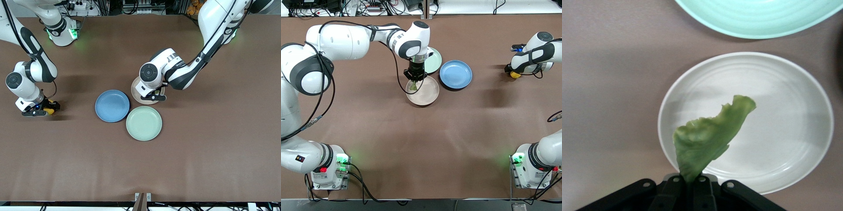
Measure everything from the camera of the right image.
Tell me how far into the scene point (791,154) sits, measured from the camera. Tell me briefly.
The distance from the camera to point (791,154) is 21.6 cm.

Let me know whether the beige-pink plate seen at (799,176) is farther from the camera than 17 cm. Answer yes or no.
yes

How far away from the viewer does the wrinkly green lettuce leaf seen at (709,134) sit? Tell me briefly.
From the lens, the wrinkly green lettuce leaf seen at (709,134) is about 11.6 cm away.

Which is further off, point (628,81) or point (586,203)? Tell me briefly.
Depth comparison of point (628,81) and point (586,203): the farther is point (586,203).

